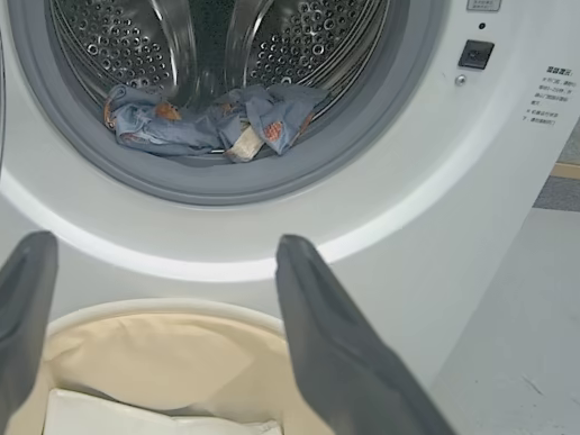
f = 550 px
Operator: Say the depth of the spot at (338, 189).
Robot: 510 mm
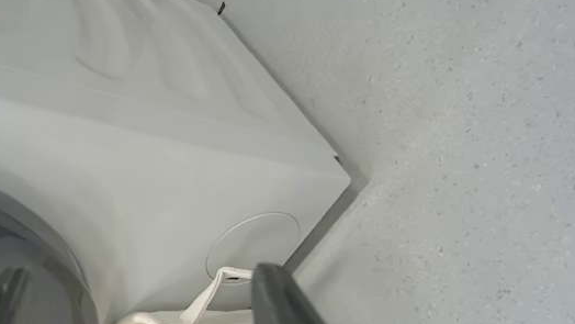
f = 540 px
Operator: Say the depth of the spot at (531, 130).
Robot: 519 mm
